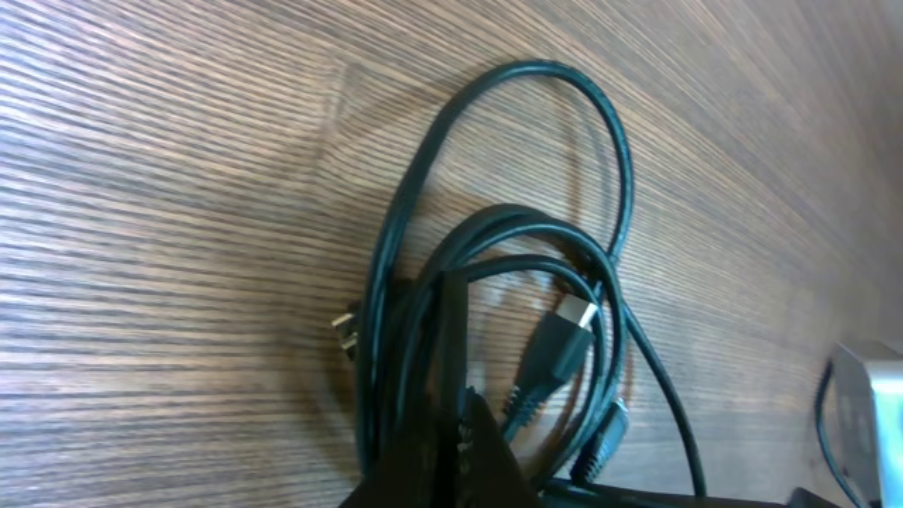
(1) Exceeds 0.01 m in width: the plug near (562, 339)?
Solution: yes
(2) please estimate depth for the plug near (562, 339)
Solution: about 0.178 m
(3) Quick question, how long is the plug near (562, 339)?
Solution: about 0.055 m
